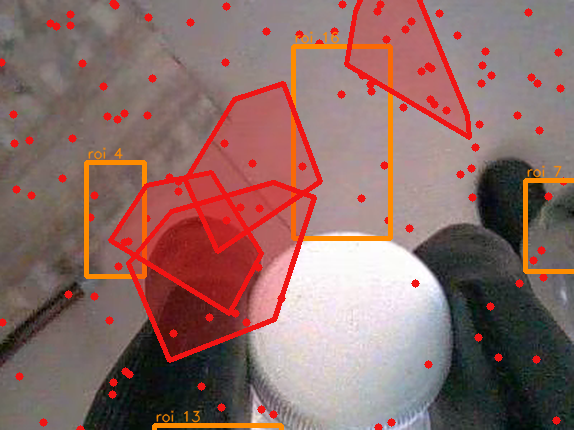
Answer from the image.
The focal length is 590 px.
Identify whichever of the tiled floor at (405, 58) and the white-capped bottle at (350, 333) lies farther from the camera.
tiled floor

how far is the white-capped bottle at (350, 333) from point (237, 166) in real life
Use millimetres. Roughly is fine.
603

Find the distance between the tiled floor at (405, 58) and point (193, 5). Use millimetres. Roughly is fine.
245

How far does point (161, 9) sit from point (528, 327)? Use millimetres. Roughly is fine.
672

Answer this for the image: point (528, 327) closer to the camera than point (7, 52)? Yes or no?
Yes

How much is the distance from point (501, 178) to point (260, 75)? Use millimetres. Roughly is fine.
282

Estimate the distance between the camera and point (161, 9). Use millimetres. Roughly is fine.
668

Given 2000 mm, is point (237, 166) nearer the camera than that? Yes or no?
Yes

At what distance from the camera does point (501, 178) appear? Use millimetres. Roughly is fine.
594

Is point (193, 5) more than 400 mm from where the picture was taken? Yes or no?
Yes

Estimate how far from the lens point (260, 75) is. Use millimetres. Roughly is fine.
651

